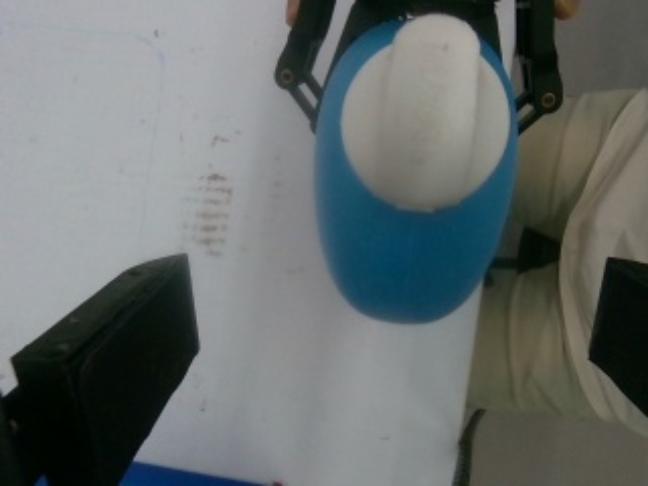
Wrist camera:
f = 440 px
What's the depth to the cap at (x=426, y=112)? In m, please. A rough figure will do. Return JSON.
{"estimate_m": 0.09}
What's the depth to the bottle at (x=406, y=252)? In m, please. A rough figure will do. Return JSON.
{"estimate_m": 0.11}
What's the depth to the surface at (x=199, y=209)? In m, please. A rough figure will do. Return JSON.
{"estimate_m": 0.39}
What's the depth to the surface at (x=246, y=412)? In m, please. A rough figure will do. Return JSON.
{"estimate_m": 0.38}
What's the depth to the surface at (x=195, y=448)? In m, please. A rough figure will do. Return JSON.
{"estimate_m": 0.39}
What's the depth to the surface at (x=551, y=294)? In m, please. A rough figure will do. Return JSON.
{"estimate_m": 0.50}
